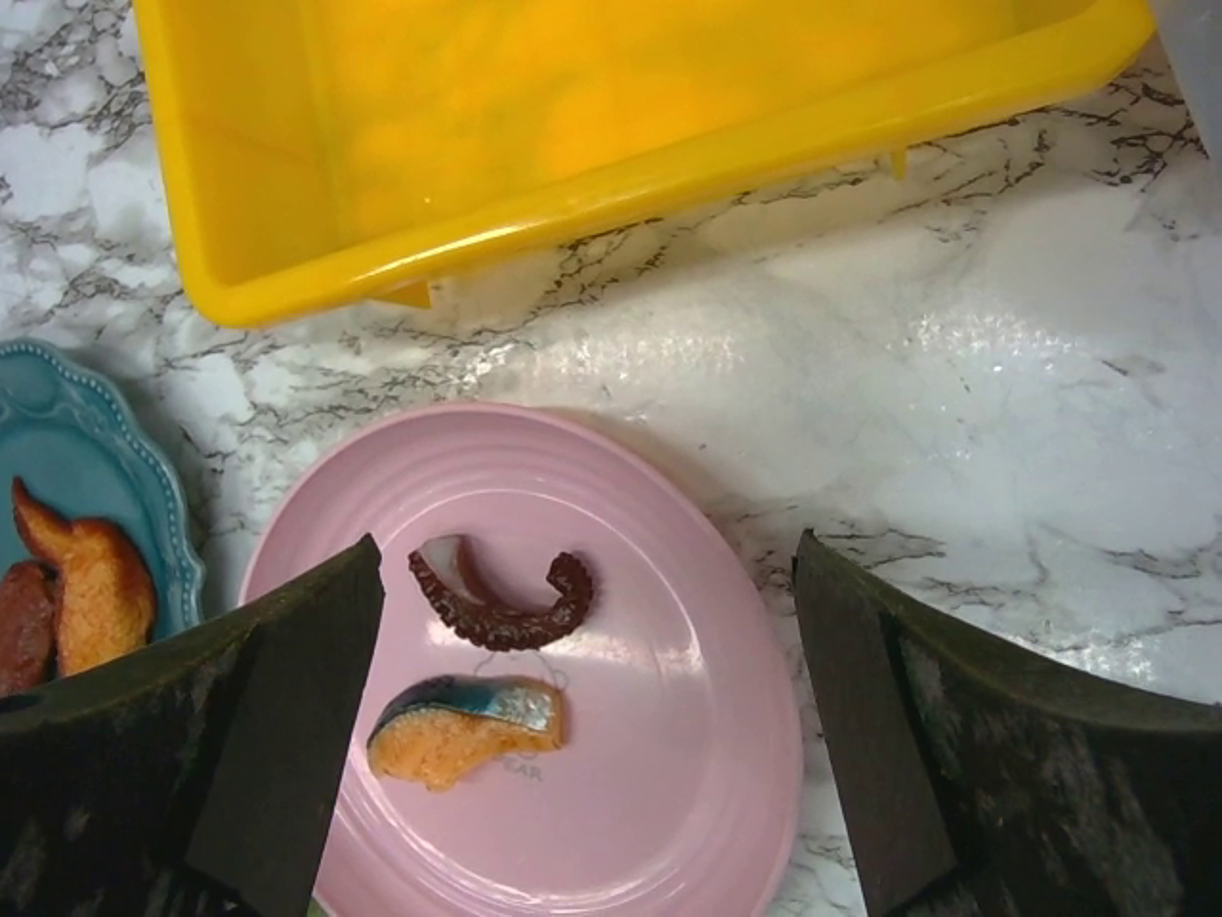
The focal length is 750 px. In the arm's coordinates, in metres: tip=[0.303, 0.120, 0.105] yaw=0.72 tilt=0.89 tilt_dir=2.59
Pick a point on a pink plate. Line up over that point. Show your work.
Pink plate: at (663, 810)
Where the gripper would land: (679, 523)
Offset right in the image ≈ -0.012 m
Offset up in the image ≈ -0.097 m
Image right, in the arm's axes = (cos(yaw), sin(yaw)) = (cos(0.72), sin(0.72)) = (0.752, 0.659)
Image up, in the arm's axes = (-sin(yaw), cos(yaw)) = (-0.659, 0.752)
Move = offset right × image right + offset up × image up = -0.012 × (0.752, 0.659) + (-0.097) × (-0.659, 0.752) = (0.055, -0.081) m
Target = tip + move = (0.303, 0.120) + (0.055, -0.081) = (0.358, 0.039) m
Distance to move = √(0.055² + (-0.081)²) = 0.098 m
Already lined up (within 0.02 m)? 0.098 ≥ 0.02, so no
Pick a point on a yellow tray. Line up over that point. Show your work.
Yellow tray: at (363, 148)
Where the gripper would land: (679, 523)
Offset right in the image ≈ -0.118 m
Offset up in the image ≈ 0.128 m
Image right, in the arm's axes = (cos(yaw), sin(yaw)) = (cos(0.72), sin(0.72)) = (0.752, 0.659)
Image up, in the arm's axes = (-sin(yaw), cos(yaw)) = (-0.659, 0.752)
Move = offset right × image right + offset up × image up = -0.118 × (0.752, 0.659) + 0.128 × (-0.659, 0.752) = (-0.173, 0.018) m
Target = tip + move = (0.303, 0.120) + (-0.173, 0.018) = (0.130, 0.138) m
Distance to move = √((-0.173)² + 0.018²) = 0.174 m
Already lined up (within 0.02 m)? 0.174 ≥ 0.02, so no
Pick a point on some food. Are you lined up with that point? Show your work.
Food: at (447, 725)
Where the gripper would land: (679, 523)
Offset right in the image ≈ -0.084 m
Offset up in the image ≈ -0.073 m
Image right, in the arm's axes = (cos(yaw), sin(yaw)) = (cos(0.72), sin(0.72)) = (0.752, 0.659)
Image up, in the arm's axes = (-sin(yaw), cos(yaw)) = (-0.659, 0.752)
Move = offset right × image right + offset up × image up = -0.084 × (0.752, 0.659) + (-0.073) × (-0.659, 0.752) = (-0.015, -0.110) m
Target = tip + move = (0.303, 0.120) + (-0.015, -0.110) = (0.288, 0.010) m
Distance to move = √((-0.015)² + (-0.110)²) = 0.111 m
Lined up (within 0.02 m)? 0.111 ≥ 0.02, so no
